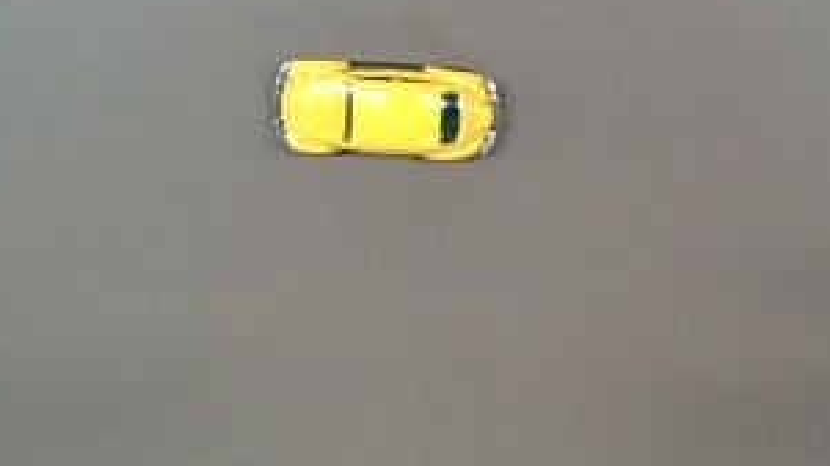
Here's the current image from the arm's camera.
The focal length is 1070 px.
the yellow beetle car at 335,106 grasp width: 43 millimeters
